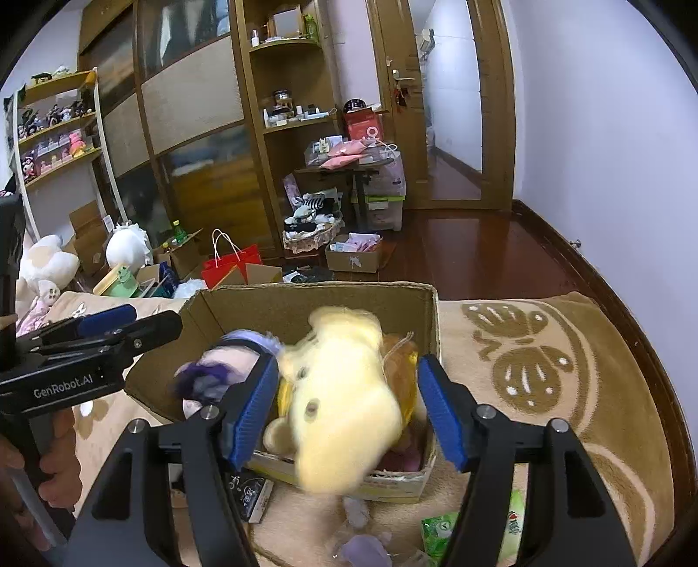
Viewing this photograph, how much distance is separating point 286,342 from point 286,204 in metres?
1.189

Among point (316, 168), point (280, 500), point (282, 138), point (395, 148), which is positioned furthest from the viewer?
point (395, 148)

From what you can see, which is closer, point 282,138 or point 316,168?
point 316,168

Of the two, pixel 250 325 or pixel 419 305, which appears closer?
pixel 419 305

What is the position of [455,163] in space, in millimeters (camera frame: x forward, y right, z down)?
(1636, 759, -887)

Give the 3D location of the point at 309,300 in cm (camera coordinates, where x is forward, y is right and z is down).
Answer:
(23.9, -3.3, 1.0)

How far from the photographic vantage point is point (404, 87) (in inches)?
51.73

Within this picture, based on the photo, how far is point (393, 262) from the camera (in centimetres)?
131.9

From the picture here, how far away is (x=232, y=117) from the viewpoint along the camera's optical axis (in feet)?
3.278

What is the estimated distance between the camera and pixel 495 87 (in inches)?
46.91

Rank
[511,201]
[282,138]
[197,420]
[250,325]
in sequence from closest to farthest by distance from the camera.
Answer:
[197,420]
[250,325]
[282,138]
[511,201]

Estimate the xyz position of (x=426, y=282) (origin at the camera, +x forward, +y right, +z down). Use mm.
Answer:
(1167, 352, -32)

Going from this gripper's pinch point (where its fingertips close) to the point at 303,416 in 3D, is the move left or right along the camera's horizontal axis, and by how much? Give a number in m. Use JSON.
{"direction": "left", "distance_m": 0.018}

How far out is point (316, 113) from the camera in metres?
1.173

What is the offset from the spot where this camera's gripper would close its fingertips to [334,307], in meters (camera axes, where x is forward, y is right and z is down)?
(0.108, -0.012, -0.021)

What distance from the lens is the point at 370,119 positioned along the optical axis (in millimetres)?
1337

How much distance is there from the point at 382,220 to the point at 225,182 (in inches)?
35.71

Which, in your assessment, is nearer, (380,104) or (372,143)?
(372,143)

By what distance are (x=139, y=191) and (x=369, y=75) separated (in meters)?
1.708

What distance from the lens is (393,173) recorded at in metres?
1.307

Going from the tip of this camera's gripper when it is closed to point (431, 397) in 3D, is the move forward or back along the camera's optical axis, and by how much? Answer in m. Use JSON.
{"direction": "back", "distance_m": 0.036}

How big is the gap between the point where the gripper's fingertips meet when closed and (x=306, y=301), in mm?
120

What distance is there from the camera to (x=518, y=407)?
205mm

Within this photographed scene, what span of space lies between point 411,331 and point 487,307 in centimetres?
17.2

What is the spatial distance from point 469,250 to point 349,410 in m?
1.440

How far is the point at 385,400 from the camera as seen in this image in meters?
0.093

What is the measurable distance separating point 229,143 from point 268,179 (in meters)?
0.349
